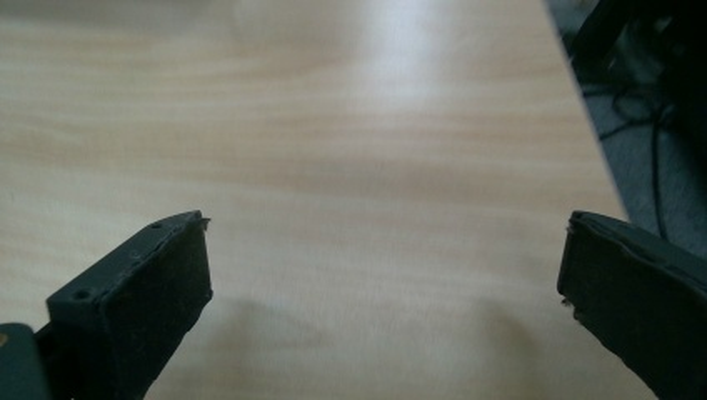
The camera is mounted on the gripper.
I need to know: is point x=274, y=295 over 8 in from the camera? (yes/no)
no

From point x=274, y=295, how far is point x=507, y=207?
They're about 3.3 in apart.

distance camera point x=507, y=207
That's 5.0 in.

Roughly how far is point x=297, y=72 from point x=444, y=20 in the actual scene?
Close to 3.4 in.

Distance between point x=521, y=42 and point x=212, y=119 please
My estimate is 6.0 in.

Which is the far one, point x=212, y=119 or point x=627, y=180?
It's point x=627, y=180.

